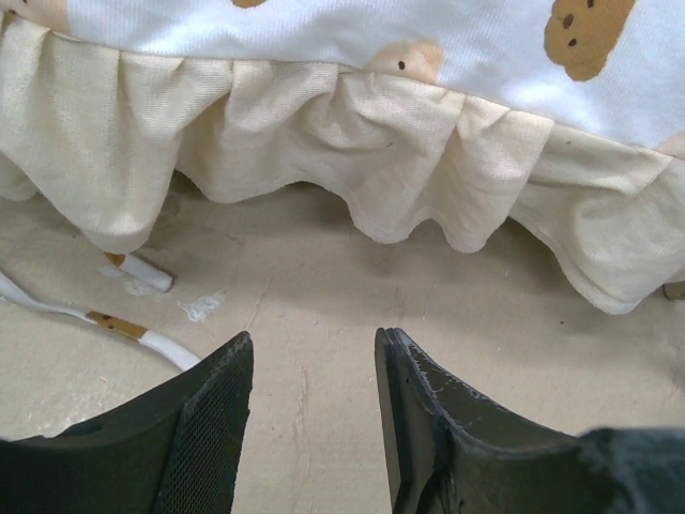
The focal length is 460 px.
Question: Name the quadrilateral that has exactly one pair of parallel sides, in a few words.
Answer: A trapezium (trapezoid in American English)

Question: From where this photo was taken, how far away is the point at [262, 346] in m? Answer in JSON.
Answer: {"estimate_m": 0.268}

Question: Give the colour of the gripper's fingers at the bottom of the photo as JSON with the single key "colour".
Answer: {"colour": "black"}

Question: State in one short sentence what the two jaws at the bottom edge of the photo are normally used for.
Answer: They are normally used to grasp and hold objects.

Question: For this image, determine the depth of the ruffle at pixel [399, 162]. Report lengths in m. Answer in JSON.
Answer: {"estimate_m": 0.208}

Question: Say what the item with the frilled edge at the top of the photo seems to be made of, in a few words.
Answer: Soft woven or knitted fabric

